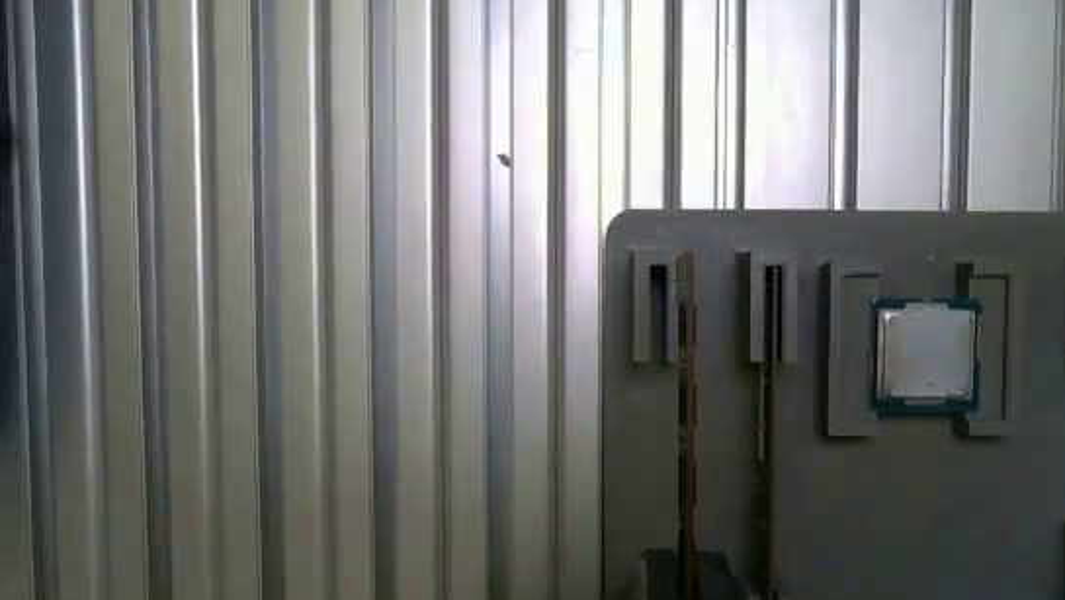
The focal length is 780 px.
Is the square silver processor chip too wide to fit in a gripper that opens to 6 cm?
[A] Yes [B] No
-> B
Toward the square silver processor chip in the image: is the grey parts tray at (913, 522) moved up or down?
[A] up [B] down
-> A
